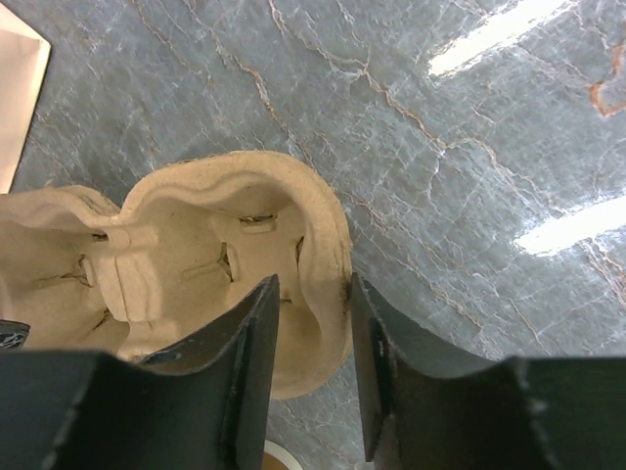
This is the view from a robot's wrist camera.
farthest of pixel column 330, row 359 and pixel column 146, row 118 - Pixel column 146, row 118.
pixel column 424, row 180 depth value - 179 mm.
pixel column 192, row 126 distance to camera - 215 mm.
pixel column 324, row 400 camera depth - 225 mm.
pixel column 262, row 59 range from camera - 193 mm.
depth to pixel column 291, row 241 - 199 mm.
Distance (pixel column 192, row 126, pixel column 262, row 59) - 56 mm.
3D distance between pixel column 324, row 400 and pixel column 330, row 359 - 78 mm.
